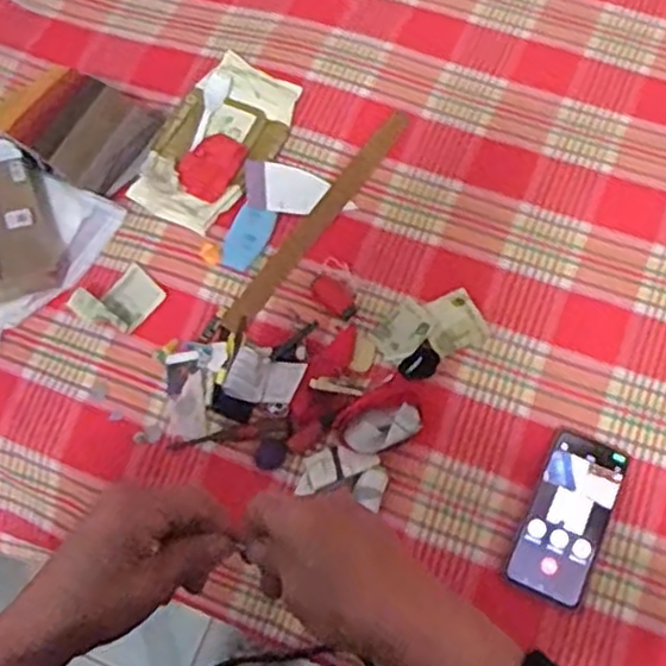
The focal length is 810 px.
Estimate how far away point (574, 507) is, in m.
0.78
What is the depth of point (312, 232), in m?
0.91
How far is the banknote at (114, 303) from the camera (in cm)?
87.4
